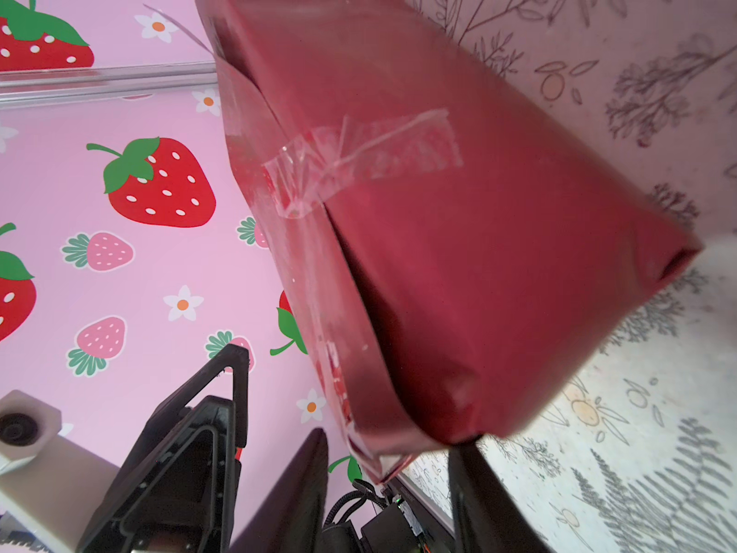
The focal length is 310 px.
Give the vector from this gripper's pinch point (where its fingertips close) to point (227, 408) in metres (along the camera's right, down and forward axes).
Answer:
(-0.079, 0.017, 0.074)

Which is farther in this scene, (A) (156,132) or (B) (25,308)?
(A) (156,132)

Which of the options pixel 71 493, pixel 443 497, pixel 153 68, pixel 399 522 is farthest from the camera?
pixel 153 68

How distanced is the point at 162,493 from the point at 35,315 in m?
0.574

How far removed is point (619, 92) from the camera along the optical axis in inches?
3.07

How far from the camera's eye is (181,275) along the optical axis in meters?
0.617

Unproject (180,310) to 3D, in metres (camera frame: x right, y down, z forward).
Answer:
(-0.351, 0.059, 0.610)

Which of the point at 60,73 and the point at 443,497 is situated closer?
the point at 443,497

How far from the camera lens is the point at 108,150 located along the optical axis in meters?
0.605

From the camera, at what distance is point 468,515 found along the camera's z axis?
74 millimetres

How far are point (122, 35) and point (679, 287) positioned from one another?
789 millimetres

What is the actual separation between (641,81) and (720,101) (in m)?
0.017

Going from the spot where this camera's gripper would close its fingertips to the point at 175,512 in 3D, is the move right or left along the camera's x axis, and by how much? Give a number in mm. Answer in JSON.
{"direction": "left", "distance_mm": 104}

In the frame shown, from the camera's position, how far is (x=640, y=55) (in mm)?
72

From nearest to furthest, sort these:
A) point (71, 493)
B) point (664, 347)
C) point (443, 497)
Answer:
point (664, 347)
point (71, 493)
point (443, 497)

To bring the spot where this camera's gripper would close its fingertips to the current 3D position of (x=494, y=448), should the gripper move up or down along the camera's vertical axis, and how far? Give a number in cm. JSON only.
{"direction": "down", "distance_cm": 5.1}

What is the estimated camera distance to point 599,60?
7.9cm

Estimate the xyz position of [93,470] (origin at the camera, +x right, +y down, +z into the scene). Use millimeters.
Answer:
(-169, 112, 206)

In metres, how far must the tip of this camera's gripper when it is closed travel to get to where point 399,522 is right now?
0.353

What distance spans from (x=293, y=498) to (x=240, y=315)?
62.1cm

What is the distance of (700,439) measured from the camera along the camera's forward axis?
8.7 cm

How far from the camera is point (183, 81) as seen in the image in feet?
2.125

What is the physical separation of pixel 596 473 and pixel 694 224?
10.4 cm

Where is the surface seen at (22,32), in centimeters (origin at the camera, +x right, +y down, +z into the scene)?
(-52.3, -34.8, 49.7)

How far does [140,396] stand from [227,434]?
528 millimetres

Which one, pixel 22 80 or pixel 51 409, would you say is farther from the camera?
pixel 22 80

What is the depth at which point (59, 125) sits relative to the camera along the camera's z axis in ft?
1.923
